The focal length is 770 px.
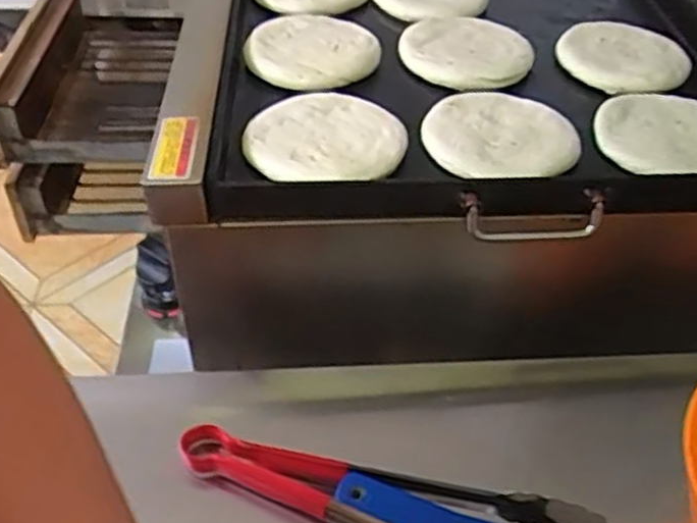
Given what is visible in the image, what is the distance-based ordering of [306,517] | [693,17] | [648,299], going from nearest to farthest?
[306,517], [648,299], [693,17]

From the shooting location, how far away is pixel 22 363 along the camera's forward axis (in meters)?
0.36

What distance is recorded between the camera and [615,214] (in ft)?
1.95

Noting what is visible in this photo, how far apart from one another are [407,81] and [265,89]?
13.6 cm

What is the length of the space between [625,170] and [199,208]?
1.132 ft

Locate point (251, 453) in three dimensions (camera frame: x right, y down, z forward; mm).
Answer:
(-66, 131, 534)

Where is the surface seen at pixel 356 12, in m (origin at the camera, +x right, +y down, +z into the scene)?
(0.008, -0.260, 0.799)

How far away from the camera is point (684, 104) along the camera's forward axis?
694 mm

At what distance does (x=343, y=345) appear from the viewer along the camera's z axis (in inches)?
25.72

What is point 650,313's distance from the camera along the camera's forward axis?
2.169 feet

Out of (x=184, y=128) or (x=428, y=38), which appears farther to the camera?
(x=428, y=38)

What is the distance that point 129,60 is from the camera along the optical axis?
2.982ft

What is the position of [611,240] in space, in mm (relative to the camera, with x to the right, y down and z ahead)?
(211, -17, 605)

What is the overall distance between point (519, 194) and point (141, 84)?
497 mm

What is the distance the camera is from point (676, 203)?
0.60 m

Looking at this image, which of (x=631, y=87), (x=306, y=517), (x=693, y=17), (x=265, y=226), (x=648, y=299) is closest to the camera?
(x=306, y=517)

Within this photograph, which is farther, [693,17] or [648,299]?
[693,17]

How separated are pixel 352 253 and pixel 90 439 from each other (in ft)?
0.93

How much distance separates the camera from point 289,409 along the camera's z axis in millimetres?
695

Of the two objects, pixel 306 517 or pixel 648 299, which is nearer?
pixel 306 517

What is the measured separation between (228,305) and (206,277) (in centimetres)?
3.2

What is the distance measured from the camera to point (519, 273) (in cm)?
61.6

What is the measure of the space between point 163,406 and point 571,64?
492mm
